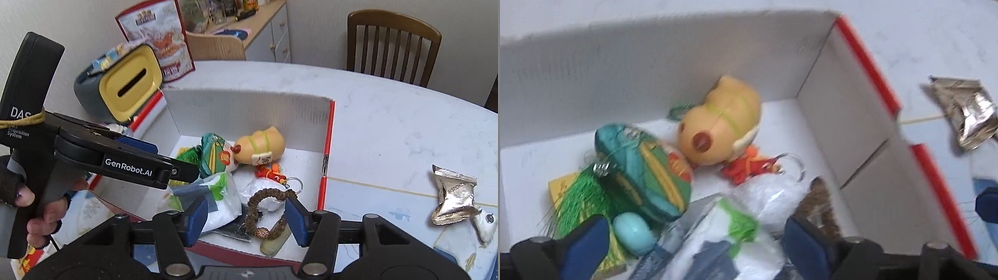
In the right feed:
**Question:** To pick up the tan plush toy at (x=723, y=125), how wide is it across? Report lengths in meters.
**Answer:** 0.046m

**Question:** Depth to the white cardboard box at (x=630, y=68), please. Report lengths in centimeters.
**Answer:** Estimated at 27.2cm.

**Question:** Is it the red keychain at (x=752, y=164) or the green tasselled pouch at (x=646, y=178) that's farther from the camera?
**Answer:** It would be the red keychain.

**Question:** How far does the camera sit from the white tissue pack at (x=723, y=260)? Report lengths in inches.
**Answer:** Approximately 8.6in.

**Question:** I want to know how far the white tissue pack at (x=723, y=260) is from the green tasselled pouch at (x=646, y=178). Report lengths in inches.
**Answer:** Looks like 2.8in.

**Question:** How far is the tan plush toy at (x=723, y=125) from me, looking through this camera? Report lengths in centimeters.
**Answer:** 26.9cm or so.

